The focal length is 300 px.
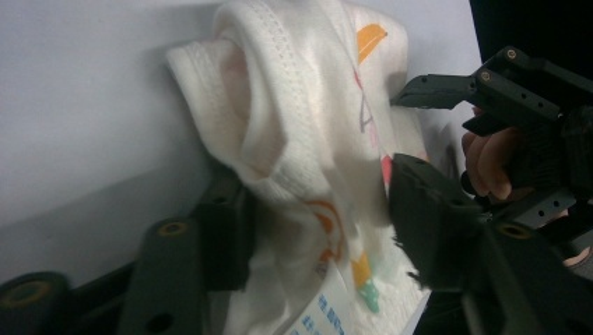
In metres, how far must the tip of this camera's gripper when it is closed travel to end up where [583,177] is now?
0.140

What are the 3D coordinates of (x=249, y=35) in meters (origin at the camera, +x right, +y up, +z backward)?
(-0.012, 0.034, -0.077)

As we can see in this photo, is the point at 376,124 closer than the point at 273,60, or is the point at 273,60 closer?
the point at 273,60

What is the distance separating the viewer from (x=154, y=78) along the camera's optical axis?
87 millimetres

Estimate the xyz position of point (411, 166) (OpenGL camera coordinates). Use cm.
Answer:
(3.5, 0.0, -9.1)

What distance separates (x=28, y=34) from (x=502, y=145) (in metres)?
0.237

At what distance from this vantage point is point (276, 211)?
0.277 feet

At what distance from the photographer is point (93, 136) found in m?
0.075

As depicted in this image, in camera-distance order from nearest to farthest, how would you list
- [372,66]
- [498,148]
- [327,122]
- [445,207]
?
[445,207], [327,122], [372,66], [498,148]

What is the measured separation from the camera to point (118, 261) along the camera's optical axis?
0.077 metres

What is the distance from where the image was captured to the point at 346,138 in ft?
0.306

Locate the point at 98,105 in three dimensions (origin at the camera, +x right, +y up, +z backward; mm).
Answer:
(-50, 16, -77)

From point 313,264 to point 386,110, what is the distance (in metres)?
0.107

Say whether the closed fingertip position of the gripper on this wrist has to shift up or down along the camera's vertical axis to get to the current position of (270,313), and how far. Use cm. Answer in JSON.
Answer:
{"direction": "down", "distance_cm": 3.4}

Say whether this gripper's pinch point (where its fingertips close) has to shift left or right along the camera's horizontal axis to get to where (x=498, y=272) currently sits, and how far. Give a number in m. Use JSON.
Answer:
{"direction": "right", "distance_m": 0.029}

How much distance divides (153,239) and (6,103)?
0.144 ft

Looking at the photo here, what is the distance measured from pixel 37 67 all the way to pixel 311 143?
6.7cm

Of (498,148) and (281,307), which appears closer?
(281,307)

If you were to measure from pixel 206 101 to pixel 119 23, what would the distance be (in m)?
0.033

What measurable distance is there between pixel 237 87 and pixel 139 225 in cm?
4.6

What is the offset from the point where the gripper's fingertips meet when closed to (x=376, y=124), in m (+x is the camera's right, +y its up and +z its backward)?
(0.032, 0.030, -0.042)

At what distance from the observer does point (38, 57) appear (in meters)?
0.069

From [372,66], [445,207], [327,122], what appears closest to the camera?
[445,207]

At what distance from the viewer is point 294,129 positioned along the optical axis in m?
0.080

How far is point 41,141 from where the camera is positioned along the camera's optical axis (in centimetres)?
6.8

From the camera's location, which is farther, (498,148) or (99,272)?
(498,148)

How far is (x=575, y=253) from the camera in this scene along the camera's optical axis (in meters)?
0.150
